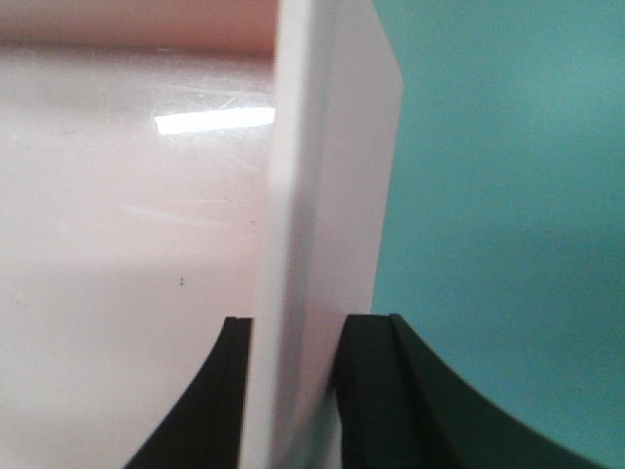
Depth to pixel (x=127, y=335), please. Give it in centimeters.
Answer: 20.0 centimeters, roughly.
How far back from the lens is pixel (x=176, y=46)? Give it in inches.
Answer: 7.3 inches or so.
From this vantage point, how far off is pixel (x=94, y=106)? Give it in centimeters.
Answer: That's 19.0 centimeters.
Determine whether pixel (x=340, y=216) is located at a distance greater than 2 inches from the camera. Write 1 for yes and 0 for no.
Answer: 1
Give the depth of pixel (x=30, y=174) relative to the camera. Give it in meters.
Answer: The depth is 0.197 meters.
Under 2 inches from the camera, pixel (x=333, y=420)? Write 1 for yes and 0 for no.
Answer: 0
